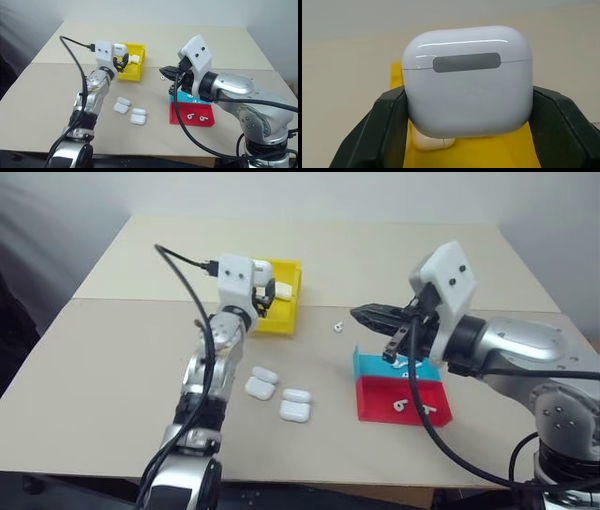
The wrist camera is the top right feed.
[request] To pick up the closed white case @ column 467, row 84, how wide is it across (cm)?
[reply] Approximately 4.7 centimeters
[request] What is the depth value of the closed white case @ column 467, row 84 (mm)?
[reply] Approximately 83 millimeters
